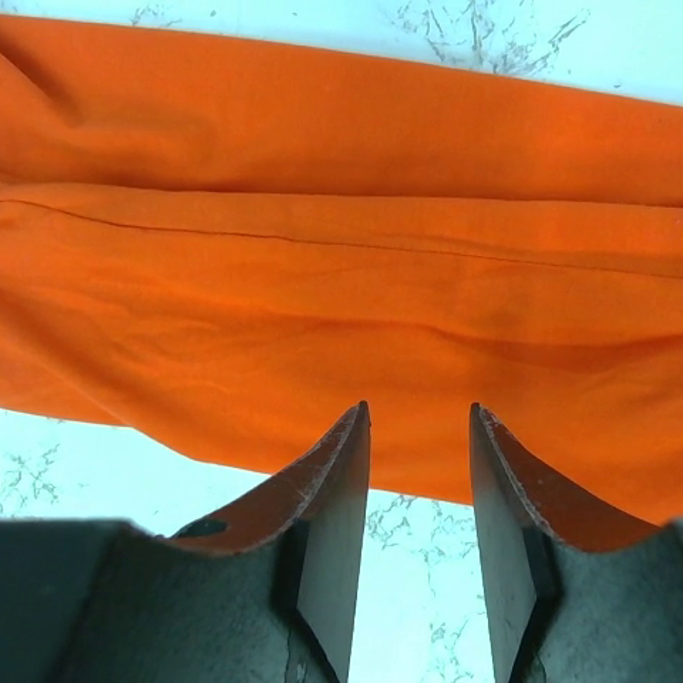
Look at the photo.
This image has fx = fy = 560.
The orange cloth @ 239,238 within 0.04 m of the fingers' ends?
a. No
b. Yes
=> a. No
